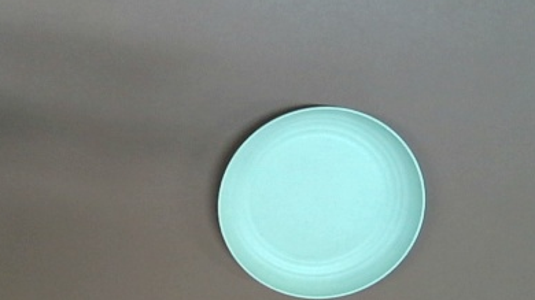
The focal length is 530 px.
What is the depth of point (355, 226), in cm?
60.1
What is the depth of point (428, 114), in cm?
57.6
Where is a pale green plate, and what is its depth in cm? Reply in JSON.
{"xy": [323, 191], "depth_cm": 59.3}
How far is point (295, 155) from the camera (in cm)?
58.5
